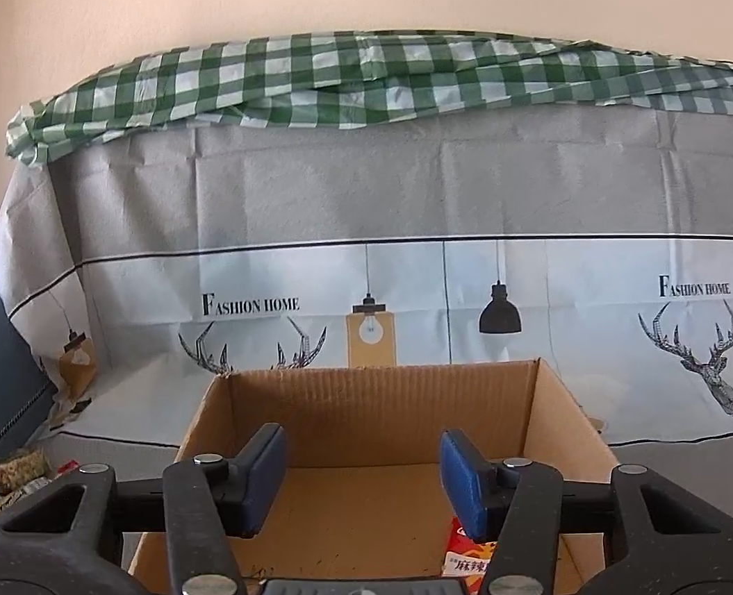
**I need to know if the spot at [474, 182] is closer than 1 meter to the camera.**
Yes

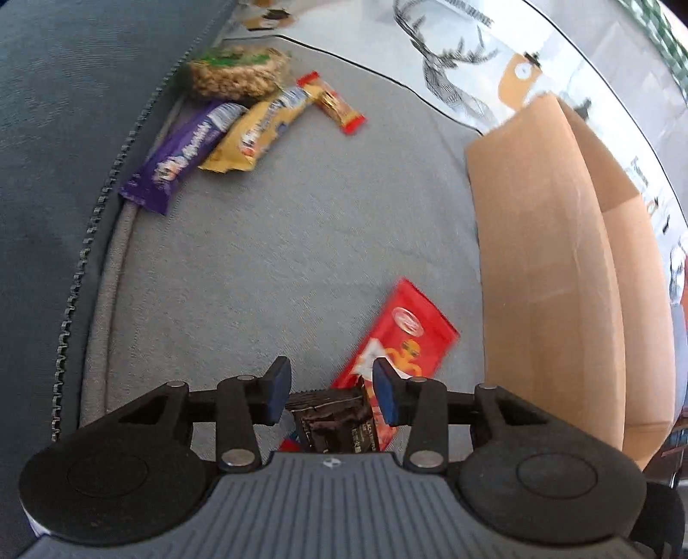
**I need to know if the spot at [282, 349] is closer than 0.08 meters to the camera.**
No

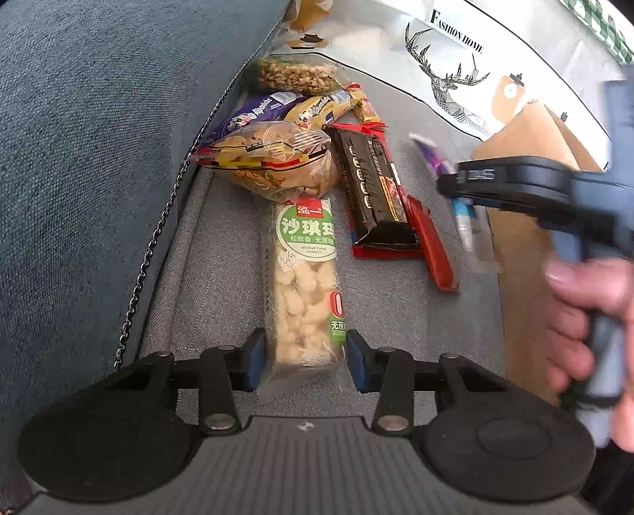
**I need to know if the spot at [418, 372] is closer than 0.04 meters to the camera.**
No

